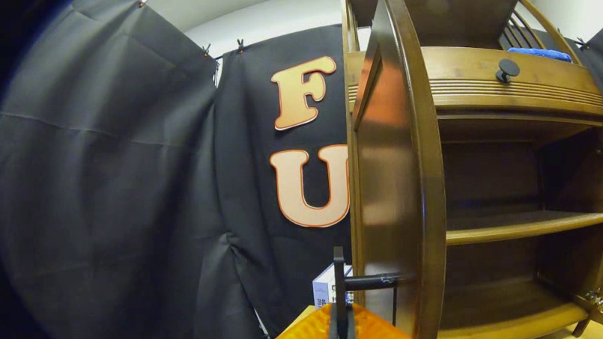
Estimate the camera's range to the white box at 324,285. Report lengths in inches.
~17.9 inches
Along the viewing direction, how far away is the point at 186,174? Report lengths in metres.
~0.797 metres
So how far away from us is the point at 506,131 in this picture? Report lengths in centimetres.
~36.4 centimetres
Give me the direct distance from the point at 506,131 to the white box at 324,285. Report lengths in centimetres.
~55.1 centimetres
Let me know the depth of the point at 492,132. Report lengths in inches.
~15.3 inches
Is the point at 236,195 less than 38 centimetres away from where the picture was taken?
no
